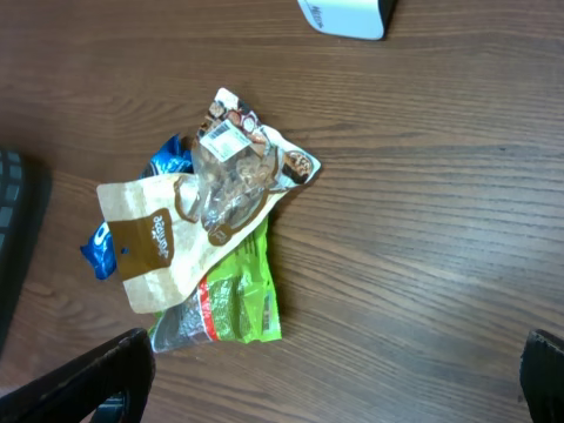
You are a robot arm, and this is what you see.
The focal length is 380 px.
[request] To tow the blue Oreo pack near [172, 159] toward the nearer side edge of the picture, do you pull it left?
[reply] Yes
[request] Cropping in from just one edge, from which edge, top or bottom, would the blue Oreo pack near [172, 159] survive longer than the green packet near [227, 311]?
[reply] Bottom
